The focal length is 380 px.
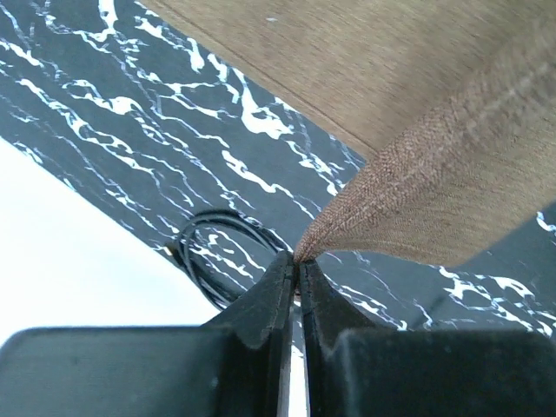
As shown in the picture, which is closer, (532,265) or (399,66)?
(399,66)

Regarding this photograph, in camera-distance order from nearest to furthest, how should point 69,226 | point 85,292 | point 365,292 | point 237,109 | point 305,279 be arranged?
point 305,279, point 237,109, point 365,292, point 85,292, point 69,226

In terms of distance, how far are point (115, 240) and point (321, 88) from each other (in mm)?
335

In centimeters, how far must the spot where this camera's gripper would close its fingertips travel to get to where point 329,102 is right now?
13.0

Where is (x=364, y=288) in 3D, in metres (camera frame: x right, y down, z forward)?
(0.078, 0.073, 0.334)

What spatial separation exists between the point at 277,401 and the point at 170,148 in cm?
30.5

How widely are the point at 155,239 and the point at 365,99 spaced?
12.19 inches

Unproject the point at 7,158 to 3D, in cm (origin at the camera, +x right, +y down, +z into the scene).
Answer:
(-32.4, -6.0, 46.8)

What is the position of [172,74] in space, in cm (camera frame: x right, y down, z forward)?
(-7.9, -10.1, 28.7)

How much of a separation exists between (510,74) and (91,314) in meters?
0.43

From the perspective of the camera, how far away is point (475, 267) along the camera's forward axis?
10.42 inches

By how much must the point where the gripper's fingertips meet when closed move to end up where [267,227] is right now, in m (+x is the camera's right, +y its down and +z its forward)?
(-0.017, -0.002, 0.195)

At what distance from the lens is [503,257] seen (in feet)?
0.82

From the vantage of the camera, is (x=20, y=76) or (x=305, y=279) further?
(x=20, y=76)

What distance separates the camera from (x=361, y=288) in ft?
1.10

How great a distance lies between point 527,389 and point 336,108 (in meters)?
0.23

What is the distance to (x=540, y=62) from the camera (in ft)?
0.54

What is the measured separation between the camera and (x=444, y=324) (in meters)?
0.32

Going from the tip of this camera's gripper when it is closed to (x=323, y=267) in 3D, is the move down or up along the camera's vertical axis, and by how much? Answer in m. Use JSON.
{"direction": "down", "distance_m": 0.034}

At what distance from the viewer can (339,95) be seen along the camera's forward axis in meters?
0.23

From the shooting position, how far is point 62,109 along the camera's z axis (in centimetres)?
37.7

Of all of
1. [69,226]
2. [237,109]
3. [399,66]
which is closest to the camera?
[399,66]

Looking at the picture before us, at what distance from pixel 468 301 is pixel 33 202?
471mm

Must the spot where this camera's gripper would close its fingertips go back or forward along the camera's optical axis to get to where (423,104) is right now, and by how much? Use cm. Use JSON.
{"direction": "forward", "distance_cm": 6.6}

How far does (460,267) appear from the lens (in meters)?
0.27

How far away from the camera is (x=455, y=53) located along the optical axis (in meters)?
0.19

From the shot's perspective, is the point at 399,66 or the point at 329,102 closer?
the point at 399,66
